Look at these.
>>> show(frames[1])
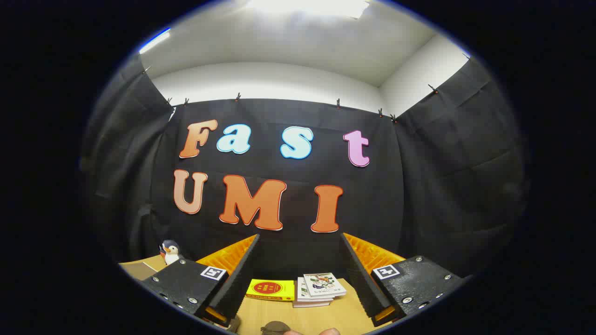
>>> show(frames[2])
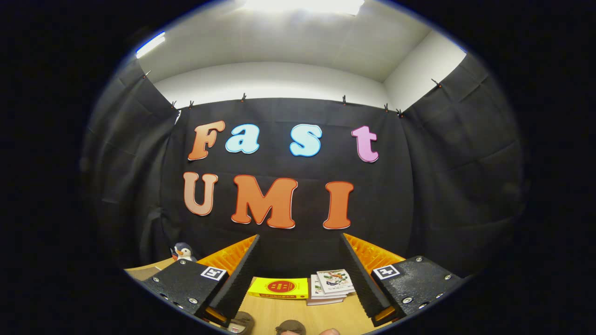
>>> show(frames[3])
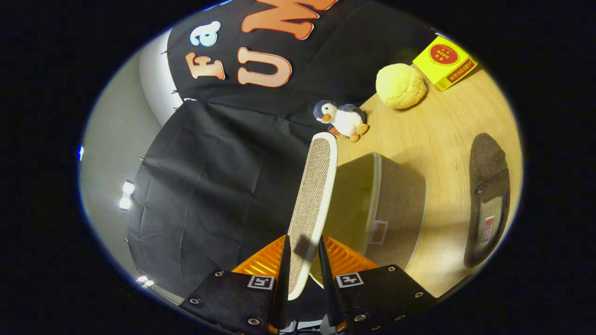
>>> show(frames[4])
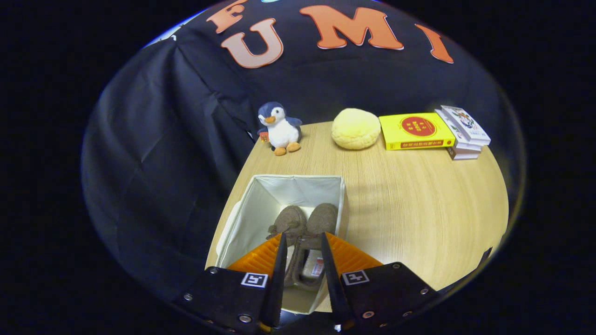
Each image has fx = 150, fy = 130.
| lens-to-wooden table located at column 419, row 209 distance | 0.304 m |
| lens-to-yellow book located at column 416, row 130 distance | 0.400 m |
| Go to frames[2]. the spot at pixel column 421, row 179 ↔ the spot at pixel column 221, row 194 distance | 1.326 m |
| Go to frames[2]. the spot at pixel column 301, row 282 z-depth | 0.539 m |
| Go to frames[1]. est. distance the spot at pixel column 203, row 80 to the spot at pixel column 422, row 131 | 2.537 m |
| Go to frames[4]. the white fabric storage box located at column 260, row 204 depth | 0.337 m |
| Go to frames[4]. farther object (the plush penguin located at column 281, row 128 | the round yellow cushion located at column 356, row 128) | the plush penguin |
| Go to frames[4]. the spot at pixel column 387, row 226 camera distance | 0.313 m |
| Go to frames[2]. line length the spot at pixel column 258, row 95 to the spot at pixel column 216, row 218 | 1.407 m |
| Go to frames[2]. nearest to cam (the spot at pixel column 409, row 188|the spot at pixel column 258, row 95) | the spot at pixel column 409, row 188 |
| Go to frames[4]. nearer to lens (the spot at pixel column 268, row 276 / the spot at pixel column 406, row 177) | the spot at pixel column 268, row 276 |
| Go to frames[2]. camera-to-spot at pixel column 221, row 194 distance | 0.836 m |
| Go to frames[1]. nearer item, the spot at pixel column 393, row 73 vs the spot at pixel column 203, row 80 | the spot at pixel column 203, row 80 |
